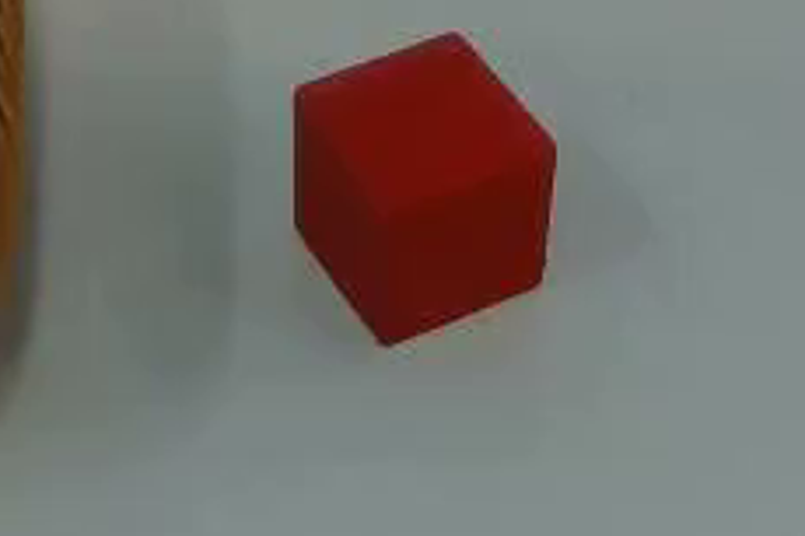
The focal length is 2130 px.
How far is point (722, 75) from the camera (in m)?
0.60
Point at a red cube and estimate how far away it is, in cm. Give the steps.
Pixel: (425, 183)
Edge pixels: (381, 58), (470, 313)
Apparent size = sqrt((470 - 381)**2 + (313 - 58)**2) = 270 px
True size ~ 6.5 cm
Distance = focal length * true size / apparent size = 2130 * 6.5 / 270 = 51.3 cm
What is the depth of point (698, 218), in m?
0.56
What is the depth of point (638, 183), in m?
0.57
